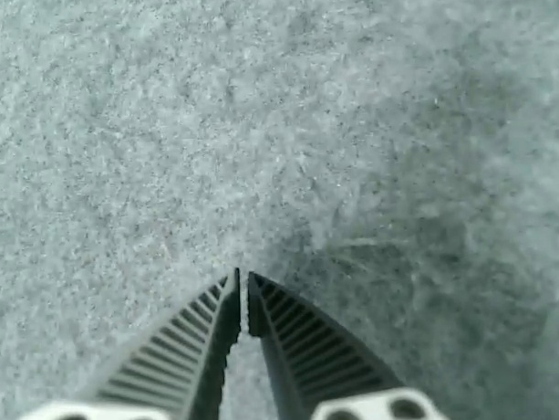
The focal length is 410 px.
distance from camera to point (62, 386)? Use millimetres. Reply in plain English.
Point (62, 386) appears at a camera distance of 157 millimetres.
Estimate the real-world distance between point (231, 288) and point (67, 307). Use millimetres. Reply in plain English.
The straight-line distance between point (231, 288) and point (67, 307) is 82 millimetres.
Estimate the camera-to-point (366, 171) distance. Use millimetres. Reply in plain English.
The distance from the camera to point (366, 171) is 151 millimetres.
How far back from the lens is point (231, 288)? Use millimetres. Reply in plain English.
Point (231, 288) has a depth from the camera of 118 millimetres.
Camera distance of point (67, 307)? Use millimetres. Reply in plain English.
Point (67, 307) sits 160 millimetres from the camera.
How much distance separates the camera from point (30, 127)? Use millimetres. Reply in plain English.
Point (30, 127) lies at roughly 168 millimetres from the camera.
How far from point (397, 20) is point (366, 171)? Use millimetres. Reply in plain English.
Measured in 3D, the distance from point (366, 171) to point (397, 20) is 57 millimetres.
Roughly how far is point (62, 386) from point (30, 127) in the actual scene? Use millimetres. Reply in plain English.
A string stretched from point (62, 386) to point (30, 127) would measure 103 millimetres.
